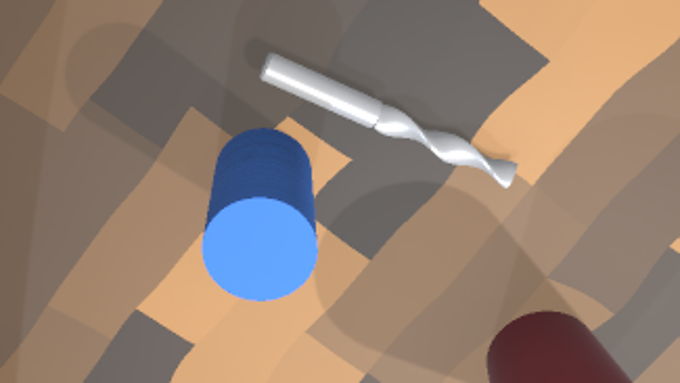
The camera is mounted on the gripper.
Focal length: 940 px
Give me the depth of the cylinder at column 260, row 216. (in cm) Round it. Leave out the unit. 31
Give me the depth of the spot at pixel column 316, row 78. (in cm) Round it. Leave out the unit. 35
Give me the depth of the spot at pixel column 379, row 124. (in cm) Round it. Leave out the unit. 36
Give me the depth of the spot at pixel column 319, row 189. (in cm) Round it. Leave out the unit. 38
Give me the depth of the spot at pixel column 618, row 224. (in cm) Round it. Leave out the unit. 40
Give me the depth of the spot at pixel column 643, row 109. (in cm) Round it. Leave out the unit. 38
From where this photo was taken, how far away is the spot at pixel column 429, row 93? (in cm) Round it. Leave out the unit. 37
Could you work out the distance between the cylinder at column 260, row 216 and the spot at pixel column 319, row 189? (in cm) Round it. Leave out the unit. 7
